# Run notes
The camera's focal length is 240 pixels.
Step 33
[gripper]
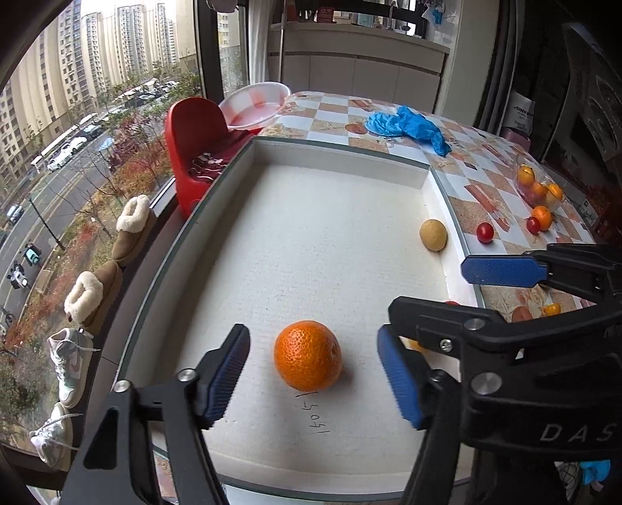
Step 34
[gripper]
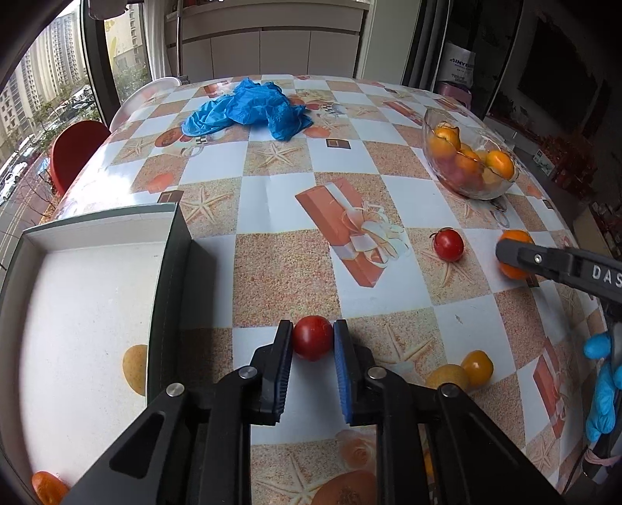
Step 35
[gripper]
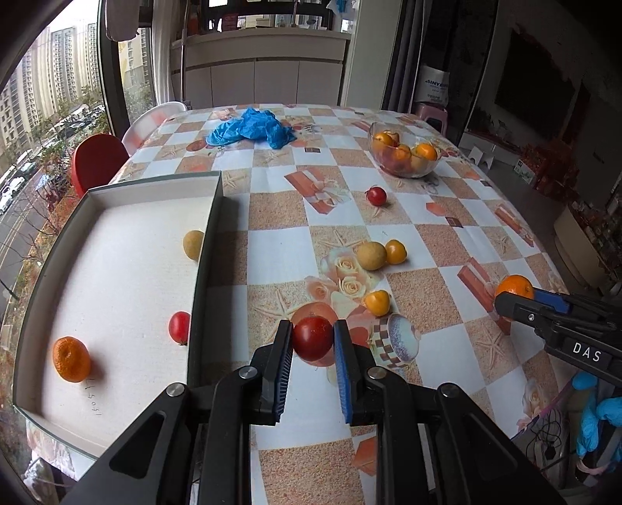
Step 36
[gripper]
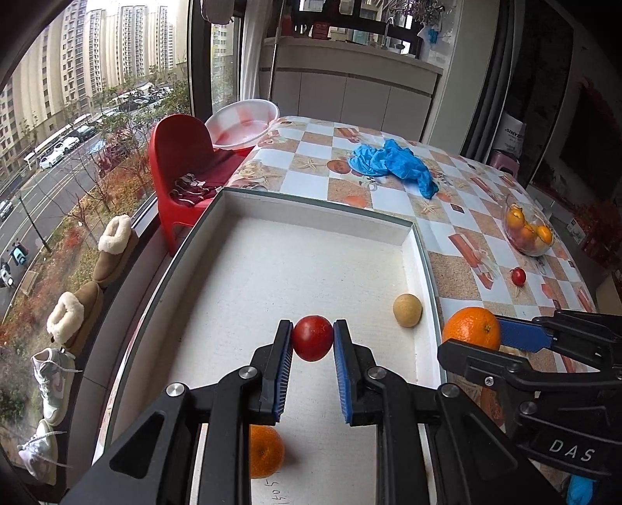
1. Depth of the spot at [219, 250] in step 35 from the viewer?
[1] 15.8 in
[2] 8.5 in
2
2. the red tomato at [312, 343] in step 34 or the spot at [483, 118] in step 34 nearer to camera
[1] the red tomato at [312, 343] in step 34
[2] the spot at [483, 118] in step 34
1
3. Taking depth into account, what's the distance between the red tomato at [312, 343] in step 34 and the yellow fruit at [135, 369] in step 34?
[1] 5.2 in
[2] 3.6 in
2
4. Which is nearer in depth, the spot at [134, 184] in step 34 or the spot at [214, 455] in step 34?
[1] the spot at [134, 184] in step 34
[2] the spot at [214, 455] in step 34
2
